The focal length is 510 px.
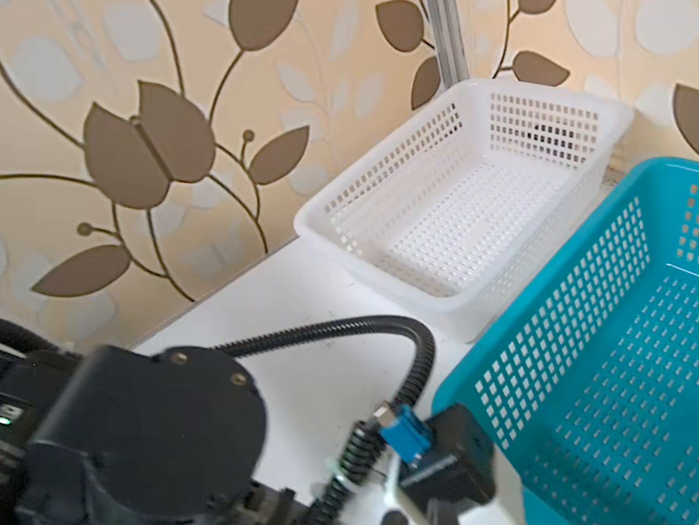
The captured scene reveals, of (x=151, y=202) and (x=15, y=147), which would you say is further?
(x=151, y=202)

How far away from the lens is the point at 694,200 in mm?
449

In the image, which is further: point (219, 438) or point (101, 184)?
point (101, 184)

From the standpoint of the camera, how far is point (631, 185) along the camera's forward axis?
452 mm

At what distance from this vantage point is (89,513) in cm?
19.3

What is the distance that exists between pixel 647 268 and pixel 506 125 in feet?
0.93

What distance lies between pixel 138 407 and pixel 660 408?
40.8 cm

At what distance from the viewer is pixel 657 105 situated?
55.0 centimetres

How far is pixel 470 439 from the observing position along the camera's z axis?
19.4 centimetres

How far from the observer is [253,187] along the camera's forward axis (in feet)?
2.54

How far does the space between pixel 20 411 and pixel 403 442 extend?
16.1cm

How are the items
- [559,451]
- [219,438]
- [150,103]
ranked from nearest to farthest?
[219,438] → [559,451] → [150,103]

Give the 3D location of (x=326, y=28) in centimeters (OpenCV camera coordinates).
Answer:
(-2.7, -31.2, 72.4)

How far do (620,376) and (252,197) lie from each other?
0.55 meters

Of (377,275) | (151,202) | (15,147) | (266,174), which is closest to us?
(377,275)

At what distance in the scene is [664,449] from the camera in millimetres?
384

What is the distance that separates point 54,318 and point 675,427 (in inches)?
28.54

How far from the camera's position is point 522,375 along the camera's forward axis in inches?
16.28

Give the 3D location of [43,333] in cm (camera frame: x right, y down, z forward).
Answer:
(-38.7, 8.4, 72.1)

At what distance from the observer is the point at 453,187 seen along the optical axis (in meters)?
0.71

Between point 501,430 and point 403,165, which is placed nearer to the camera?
point 501,430

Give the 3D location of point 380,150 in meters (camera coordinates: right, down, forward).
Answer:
(0.045, -0.135, 0.644)

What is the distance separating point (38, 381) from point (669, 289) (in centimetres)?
51.5
